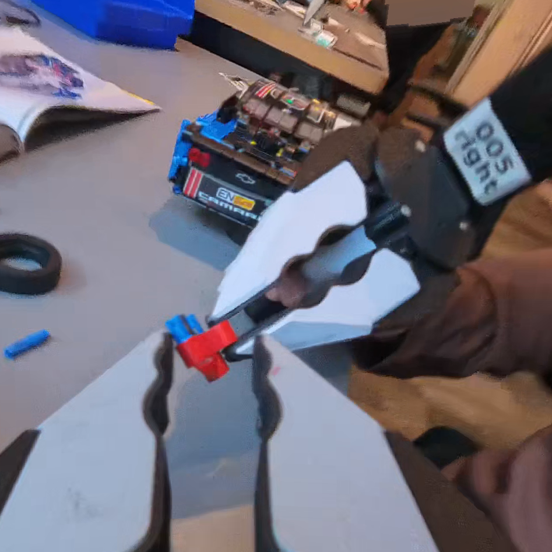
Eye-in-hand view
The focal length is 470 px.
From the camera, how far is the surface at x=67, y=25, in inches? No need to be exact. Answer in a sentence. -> From where the picture was taken, the surface at x=67, y=25 is about 29 in away.
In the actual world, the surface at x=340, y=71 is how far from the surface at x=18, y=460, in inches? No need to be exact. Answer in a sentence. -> In the real scene, the surface at x=340, y=71 and the surface at x=18, y=460 are separated by 40 in, point to point.
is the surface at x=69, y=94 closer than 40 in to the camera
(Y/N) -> Y
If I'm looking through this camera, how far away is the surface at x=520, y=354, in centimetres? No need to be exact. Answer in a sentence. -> The surface at x=520, y=354 is at a depth of 39 cm.
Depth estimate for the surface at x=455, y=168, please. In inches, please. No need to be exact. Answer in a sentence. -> Relative to the camera, the surface at x=455, y=168 sits at a depth of 10 in.
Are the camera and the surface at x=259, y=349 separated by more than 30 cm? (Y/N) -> N
